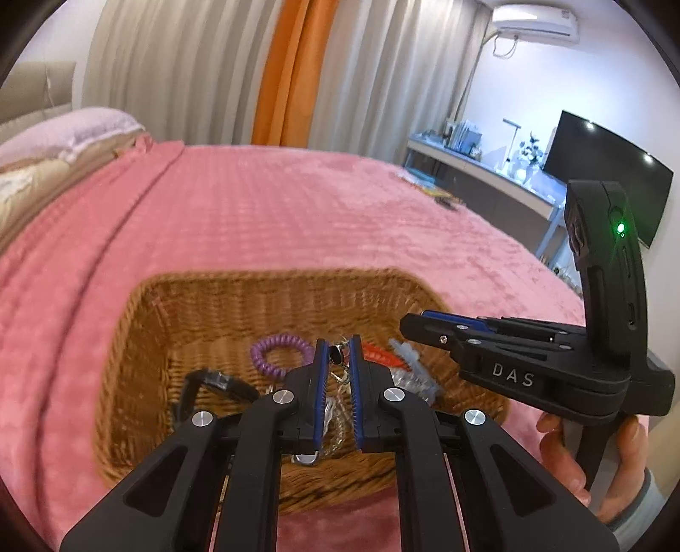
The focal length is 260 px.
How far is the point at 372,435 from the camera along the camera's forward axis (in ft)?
0.21

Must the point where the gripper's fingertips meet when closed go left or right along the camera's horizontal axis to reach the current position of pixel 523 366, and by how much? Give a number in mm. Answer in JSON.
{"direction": "right", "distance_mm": 72}

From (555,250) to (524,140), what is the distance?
34.21 inches

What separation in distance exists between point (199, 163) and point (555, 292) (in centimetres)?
112.0

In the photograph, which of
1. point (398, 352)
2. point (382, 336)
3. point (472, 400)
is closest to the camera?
point (472, 400)

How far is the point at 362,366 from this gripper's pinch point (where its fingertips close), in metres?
0.03

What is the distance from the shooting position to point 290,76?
4.376 feet

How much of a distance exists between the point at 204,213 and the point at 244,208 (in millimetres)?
82

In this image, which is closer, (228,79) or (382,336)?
(382,336)

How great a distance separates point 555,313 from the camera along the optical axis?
41.2cm

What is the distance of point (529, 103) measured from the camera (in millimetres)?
1255

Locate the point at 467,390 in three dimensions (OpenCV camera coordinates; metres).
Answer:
(0.108, 0.092, 0.188)

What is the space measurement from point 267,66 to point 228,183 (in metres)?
1.37

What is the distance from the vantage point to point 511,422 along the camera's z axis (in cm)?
20.1

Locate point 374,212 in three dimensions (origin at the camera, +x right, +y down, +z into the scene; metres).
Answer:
(0.080, -0.158, 0.588)

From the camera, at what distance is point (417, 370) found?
0.22 m

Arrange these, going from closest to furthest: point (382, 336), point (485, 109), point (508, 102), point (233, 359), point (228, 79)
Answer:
point (233, 359)
point (382, 336)
point (228, 79)
point (508, 102)
point (485, 109)

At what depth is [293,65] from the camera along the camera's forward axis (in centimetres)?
129.0

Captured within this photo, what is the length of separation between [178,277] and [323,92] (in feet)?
6.24

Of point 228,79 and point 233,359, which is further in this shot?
point 228,79

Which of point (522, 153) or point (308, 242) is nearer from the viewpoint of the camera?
point (308, 242)

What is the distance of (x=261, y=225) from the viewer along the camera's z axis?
42.3 centimetres

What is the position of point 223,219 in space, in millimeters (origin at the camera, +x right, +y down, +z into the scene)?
(-202, -107, 416)

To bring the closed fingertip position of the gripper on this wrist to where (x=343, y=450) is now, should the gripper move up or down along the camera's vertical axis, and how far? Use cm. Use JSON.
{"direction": "down", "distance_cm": 8.3}

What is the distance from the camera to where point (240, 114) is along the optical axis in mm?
1388

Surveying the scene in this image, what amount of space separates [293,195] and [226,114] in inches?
52.87

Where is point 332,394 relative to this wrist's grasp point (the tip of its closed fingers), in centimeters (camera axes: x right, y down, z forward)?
(-0.5, 5.1, 5.5)
